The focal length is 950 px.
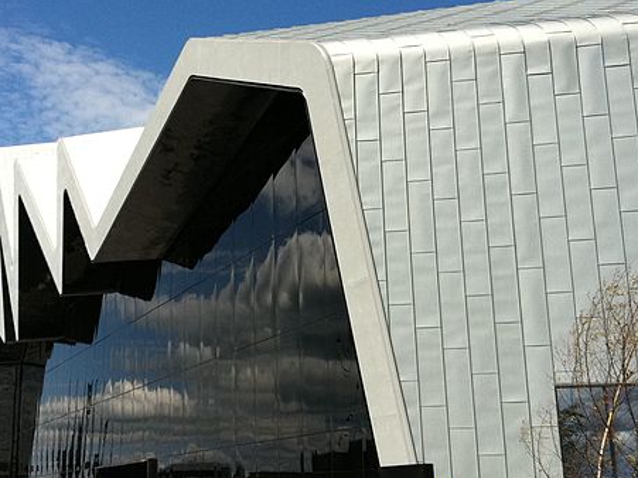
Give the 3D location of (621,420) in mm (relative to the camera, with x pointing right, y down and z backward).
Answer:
(5253, 3161, -17365)

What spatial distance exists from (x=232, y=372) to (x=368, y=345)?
8794mm

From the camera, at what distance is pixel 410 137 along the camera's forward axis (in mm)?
18417

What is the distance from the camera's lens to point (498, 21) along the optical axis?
778 inches

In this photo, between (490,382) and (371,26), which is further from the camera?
(371,26)

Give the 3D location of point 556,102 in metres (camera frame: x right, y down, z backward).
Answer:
(4.43, -2.57, -18.20)

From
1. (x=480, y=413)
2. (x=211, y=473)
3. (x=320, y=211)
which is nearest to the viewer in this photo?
(x=480, y=413)

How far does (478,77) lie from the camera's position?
18477 millimetres

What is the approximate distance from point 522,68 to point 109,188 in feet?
56.1

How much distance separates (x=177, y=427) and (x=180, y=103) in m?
11.1

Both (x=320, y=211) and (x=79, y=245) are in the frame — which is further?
(x=79, y=245)

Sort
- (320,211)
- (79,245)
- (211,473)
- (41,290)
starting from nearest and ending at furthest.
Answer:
1. (320,211)
2. (211,473)
3. (79,245)
4. (41,290)

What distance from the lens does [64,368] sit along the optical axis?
142 ft

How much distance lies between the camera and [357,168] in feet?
60.2

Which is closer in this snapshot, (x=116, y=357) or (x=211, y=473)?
(x=211, y=473)

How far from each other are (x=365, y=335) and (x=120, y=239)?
46.9ft

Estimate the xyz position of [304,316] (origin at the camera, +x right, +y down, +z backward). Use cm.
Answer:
(-34, 177, -2200)

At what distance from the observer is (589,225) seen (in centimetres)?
1769

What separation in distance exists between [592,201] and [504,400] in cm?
396

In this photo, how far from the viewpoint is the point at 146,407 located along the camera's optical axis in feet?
106

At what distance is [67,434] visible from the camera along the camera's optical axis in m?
42.0

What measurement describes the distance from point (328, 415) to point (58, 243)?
642 inches

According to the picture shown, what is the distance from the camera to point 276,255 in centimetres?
2356
